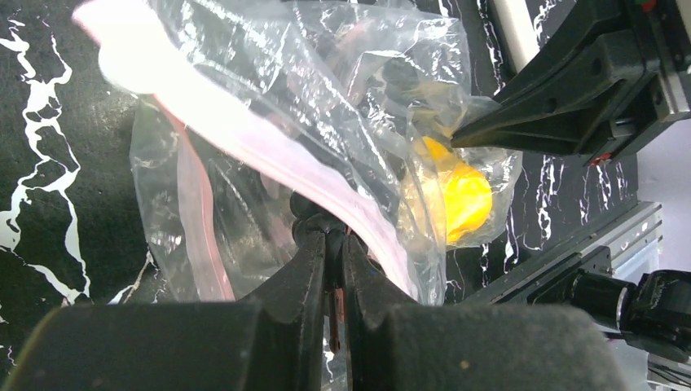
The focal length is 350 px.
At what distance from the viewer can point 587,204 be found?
1.607 ft

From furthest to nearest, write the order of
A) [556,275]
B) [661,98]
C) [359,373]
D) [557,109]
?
[556,275] > [557,109] > [661,98] > [359,373]

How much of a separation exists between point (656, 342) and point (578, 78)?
0.358 metres

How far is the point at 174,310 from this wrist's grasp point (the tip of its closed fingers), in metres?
0.117

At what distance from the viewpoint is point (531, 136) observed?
231mm

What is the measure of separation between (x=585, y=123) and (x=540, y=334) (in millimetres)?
214

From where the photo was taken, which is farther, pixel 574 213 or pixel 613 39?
pixel 574 213

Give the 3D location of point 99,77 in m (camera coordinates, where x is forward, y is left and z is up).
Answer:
(0.195, 0.135, 0.068)

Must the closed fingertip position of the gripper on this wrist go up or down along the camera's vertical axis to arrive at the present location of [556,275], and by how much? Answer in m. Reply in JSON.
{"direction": "down", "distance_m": 0.082}

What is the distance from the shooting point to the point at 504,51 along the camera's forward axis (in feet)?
1.226

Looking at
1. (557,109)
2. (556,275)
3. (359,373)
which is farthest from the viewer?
(556,275)

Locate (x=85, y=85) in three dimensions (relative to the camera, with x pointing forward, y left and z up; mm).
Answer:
(193, 140, 63)

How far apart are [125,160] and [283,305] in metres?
0.177

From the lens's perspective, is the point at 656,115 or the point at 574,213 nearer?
the point at 656,115

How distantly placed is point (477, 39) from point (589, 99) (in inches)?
8.56

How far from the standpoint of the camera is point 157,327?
3.2cm

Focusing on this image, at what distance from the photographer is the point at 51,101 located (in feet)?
0.608

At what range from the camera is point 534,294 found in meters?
0.430

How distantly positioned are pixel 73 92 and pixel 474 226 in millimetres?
273

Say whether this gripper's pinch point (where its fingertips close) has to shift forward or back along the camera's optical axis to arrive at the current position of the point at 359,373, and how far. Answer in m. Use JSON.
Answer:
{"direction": "back", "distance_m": 0.092}

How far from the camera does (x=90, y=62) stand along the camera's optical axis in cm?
19.3

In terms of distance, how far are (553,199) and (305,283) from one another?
45.2cm

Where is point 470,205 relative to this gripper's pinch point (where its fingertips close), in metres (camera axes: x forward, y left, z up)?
(0.109, -0.099, 0.013)

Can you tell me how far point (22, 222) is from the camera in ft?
0.599

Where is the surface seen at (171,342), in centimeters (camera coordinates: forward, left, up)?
(3.1, 1.5, -1.3)

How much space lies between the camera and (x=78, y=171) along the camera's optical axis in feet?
0.634

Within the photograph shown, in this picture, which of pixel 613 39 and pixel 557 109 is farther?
pixel 557 109
